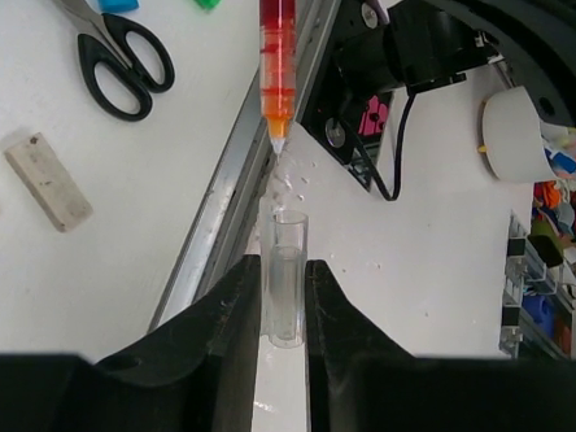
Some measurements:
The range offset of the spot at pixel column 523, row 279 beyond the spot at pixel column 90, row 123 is forty-nine centimetres.
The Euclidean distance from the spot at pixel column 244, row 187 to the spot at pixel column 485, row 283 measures forty-seven centimetres.
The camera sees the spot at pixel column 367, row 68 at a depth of forty-seven centimetres.
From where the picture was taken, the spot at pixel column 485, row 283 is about seventy-two centimetres away.
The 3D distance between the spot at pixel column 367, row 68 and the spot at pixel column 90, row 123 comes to twenty-seven centimetres.
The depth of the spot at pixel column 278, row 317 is fifteen centimetres.
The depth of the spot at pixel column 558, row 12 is twelve centimetres.
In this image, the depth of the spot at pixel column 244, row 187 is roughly forty centimetres.
